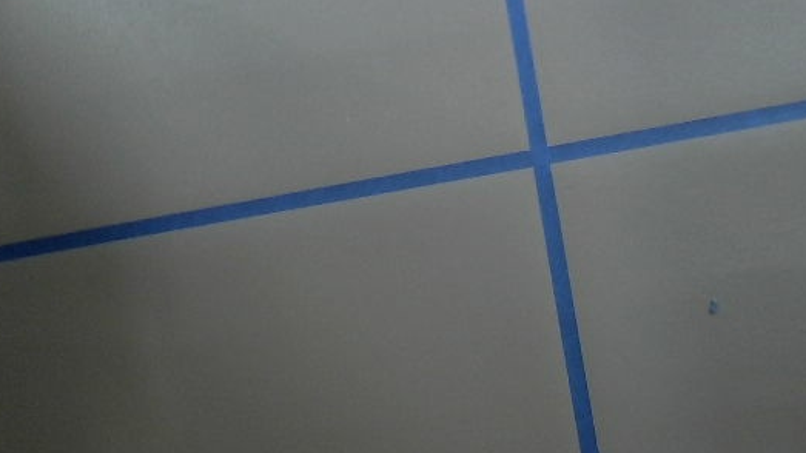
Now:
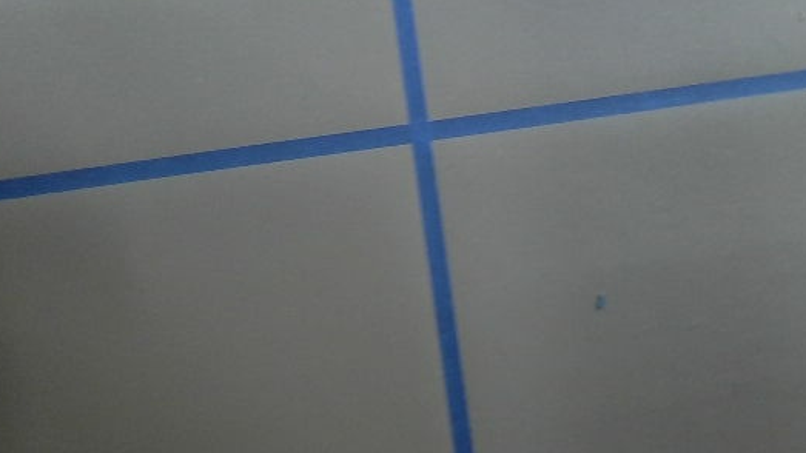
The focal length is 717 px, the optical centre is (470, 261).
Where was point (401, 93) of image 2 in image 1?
[523, 122]
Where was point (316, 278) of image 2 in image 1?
[451, 289]
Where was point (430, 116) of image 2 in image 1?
[550, 142]
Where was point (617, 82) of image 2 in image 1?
[723, 102]
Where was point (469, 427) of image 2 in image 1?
[592, 424]
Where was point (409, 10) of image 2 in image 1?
[528, 48]
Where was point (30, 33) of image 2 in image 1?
[207, 86]
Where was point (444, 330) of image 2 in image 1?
[567, 335]
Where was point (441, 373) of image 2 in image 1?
[565, 374]
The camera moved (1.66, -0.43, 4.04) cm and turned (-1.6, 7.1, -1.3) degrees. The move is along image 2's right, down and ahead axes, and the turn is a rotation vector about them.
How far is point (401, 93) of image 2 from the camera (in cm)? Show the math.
Same point in image 1: (523, 122)
Lens distortion: small
With the camera's turn undone = (523, 122) rotated by (1.6, -7.1, 1.3) degrees = (437, 102)
Disparity in x = 437 - 401 = 36 px
Pixels from centre = 437 - 470 = -33 px
Depth = (focal length * move right - pixels from centre * move ahead) / disparity = (717 * 1.66 - (-33) * 4.04) / 36 = (1190.22 - (-133.32)) / 36 = 1323.54 / 36 = 36.8 cm
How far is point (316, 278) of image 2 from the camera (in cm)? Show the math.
Same point in image 1: (451, 289)
Lens distortion: small
With the camera's turn undone = (451, 289) rotated by (1.6, -7.1, 1.3) degrees = (361, 268)
Disparity in x = 361 - 316 = 45 px
Pixels from centre = 361 - 470 = -109 px
Depth = (focal length * move right - pixels from centre * move ahead) / disparity = (717 * 1.66 - (-109) * 4.04) / 45 = (1190.22 - (-440.36)) / 45 = 1630.58 / 45 = 36.2 cm
